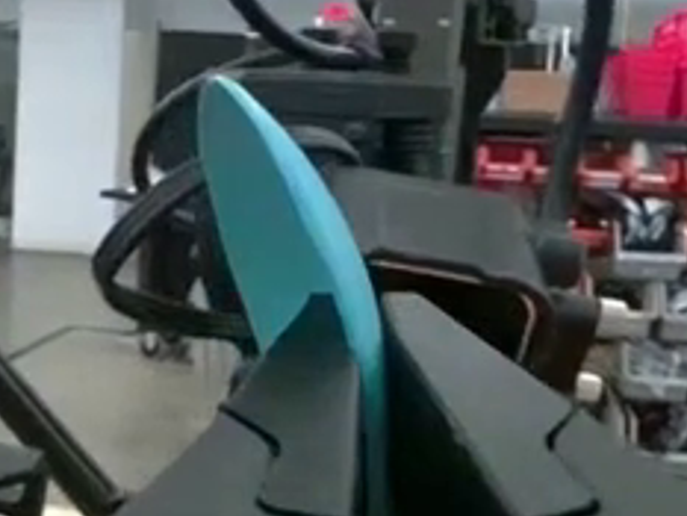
Looking at this photo, what's the depth of the surface at (57, 160)?
1) 47.9 feet
2) 16.9 feet
3) 28.4 feet
2)
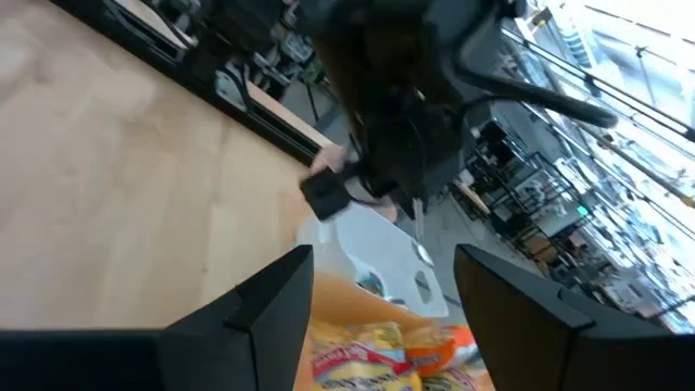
Looking at this photo, what's the depth of the surface at (276, 165)?
1) 1.2 feet
2) 1.8 feet
2)
